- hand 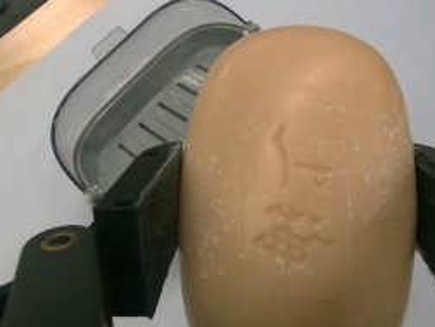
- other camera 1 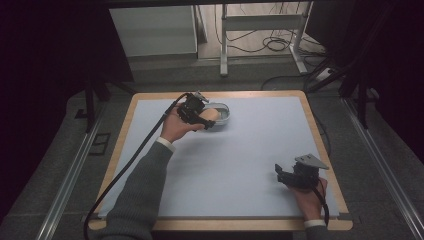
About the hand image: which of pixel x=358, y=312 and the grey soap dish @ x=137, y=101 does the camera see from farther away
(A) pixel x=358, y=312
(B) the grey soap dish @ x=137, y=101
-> B
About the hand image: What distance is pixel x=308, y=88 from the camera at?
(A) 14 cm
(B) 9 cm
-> B
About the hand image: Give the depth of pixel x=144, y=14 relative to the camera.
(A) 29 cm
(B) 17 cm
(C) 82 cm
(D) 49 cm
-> A
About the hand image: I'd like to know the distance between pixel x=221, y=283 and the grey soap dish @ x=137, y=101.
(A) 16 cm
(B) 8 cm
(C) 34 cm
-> A
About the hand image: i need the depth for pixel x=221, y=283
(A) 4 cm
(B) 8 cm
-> B
